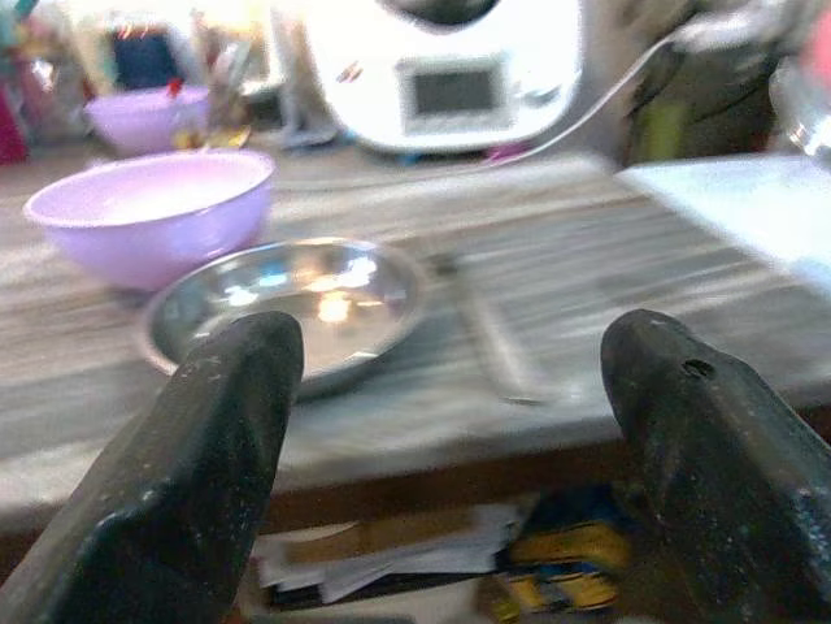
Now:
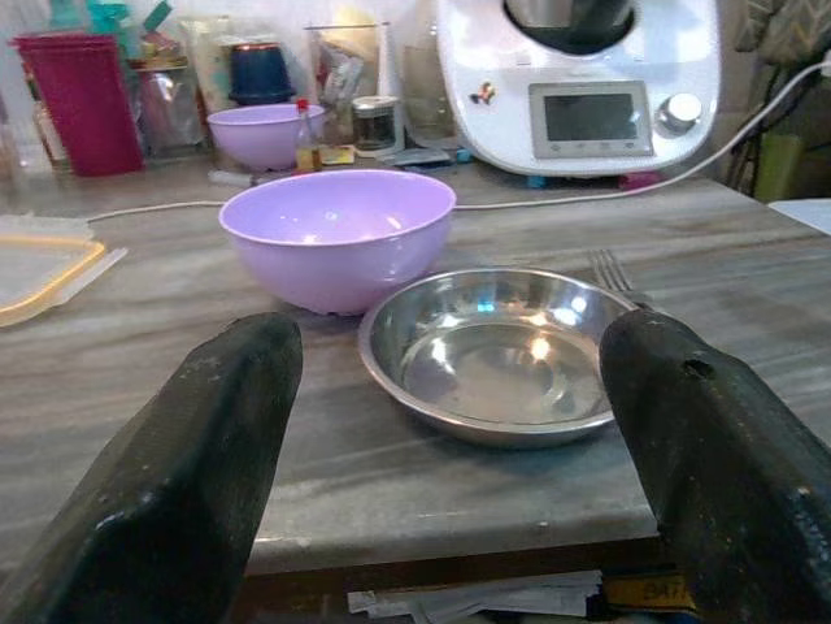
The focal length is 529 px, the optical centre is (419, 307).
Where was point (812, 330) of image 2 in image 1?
[596, 285]
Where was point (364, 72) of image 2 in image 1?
[251, 56]
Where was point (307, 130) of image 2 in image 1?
[181, 116]
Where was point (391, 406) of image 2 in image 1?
hidden
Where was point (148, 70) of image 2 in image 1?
[25, 59]
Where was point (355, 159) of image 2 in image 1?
[246, 140]
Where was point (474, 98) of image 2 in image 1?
[341, 77]
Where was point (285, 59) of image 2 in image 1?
[173, 44]
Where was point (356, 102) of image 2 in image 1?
[245, 85]
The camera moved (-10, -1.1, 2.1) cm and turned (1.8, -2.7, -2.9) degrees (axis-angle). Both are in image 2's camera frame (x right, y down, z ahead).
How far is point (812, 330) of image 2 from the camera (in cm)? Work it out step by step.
In image 1: (596, 285)
Lens distortion: small
With the camera's turn undone = (596, 285) rotated by (-1.8, 2.7, 2.9) degrees = (625, 311)
Disparity in x = 625 - 812 = -187 px
Pixels from centre = 625 - 419 = 206 px
Depth = (focal length * move right - pixels from centre * move ahead) / disparity = (529 * (-10) - 206 * 2.1) / (-187) = (-5290 - 432.6) / (-187) = -5722.6 / (-187) = 30.6 cm
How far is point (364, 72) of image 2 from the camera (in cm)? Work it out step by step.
In image 1: (251, 56)
Lens distortion: small
With the camera's turn undone = (251, 56) rotated by (-1.8, 2.7, 2.9) degrees = (292, 72)
Disparity in x = 292 - 364 = -72 px
Pixels from centre = 292 - 419 = -127 px
Depth = (focal length * move right - pixels from centre * move ahead) / disparity = (529 * (-10) - (-127) * 2.1) / (-72) = (-5290 - (-266.7)) / (-72) = -5023.3 / (-72) = 69.8 cm
